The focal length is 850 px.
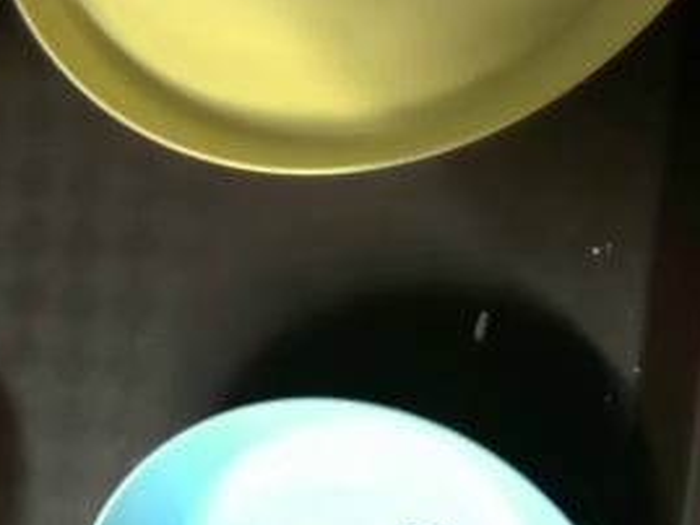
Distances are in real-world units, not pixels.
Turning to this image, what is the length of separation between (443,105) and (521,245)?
0.126 feet

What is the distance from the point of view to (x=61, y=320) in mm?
234

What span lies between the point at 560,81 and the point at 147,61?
0.104 metres

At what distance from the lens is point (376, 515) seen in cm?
21.9

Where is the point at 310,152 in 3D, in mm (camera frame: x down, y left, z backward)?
(-27, 11, -215)

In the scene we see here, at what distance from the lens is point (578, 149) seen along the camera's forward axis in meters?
0.215

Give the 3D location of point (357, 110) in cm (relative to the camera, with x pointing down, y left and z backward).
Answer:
(-3.8, -0.1, -21.8)

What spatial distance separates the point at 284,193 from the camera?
22.4cm

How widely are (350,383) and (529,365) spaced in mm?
43

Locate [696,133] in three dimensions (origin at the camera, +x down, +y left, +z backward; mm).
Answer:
(-28, -75, -211)

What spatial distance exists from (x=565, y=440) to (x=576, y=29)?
0.311 ft

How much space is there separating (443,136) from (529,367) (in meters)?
0.059

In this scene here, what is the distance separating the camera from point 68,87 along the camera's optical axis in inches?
9.17

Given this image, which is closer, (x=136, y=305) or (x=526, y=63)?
(x=526, y=63)

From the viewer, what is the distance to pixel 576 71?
0.198m

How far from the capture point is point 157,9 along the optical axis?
225mm

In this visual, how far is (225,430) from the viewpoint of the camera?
188 millimetres

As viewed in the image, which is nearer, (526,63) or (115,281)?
(526,63)

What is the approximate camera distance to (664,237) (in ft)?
0.696

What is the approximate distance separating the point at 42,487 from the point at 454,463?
11.7 cm
